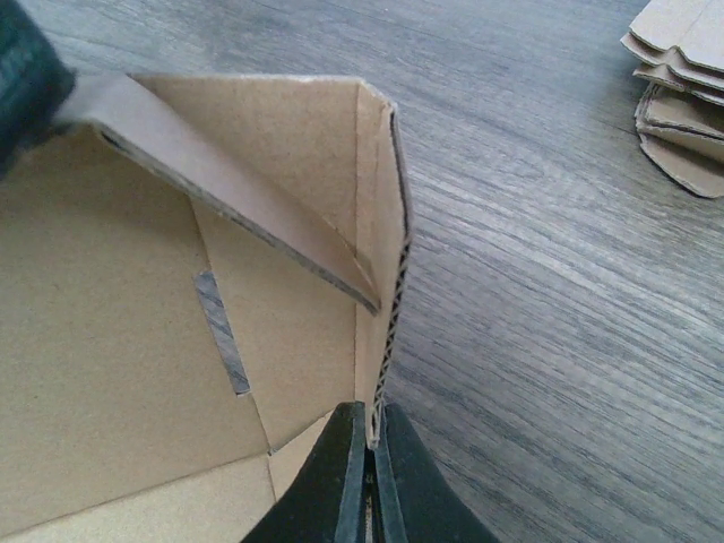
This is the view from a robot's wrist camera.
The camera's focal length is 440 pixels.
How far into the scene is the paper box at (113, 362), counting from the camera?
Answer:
10 cm.
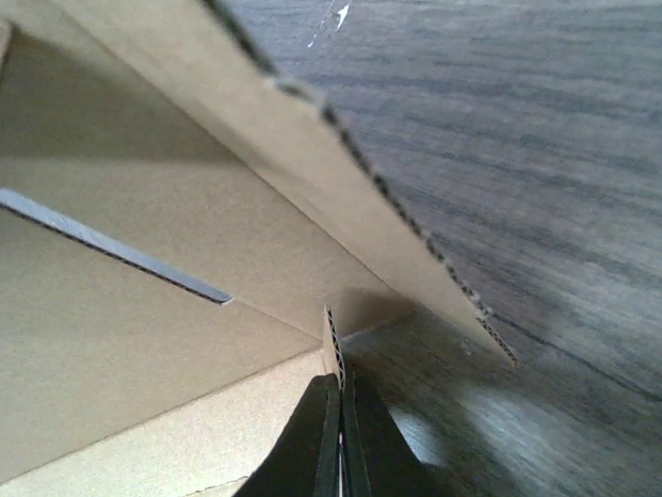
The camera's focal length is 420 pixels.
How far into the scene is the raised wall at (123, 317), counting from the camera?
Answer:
9 cm.
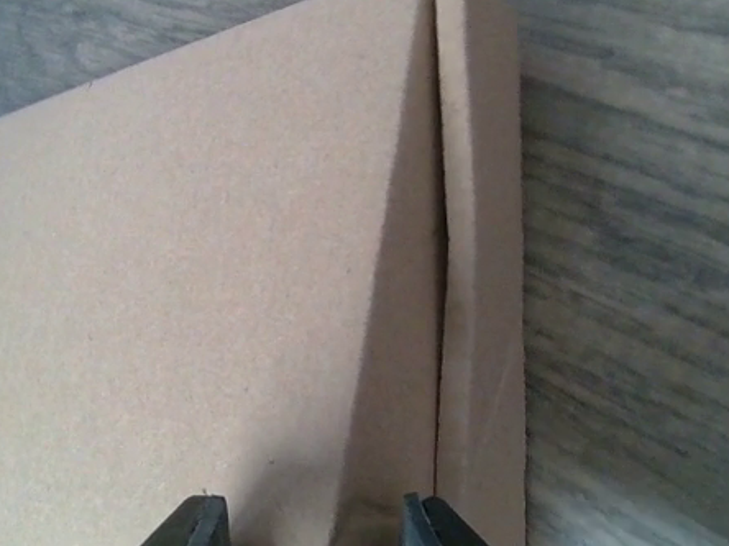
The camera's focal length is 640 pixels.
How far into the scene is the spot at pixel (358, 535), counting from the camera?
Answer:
9 cm.
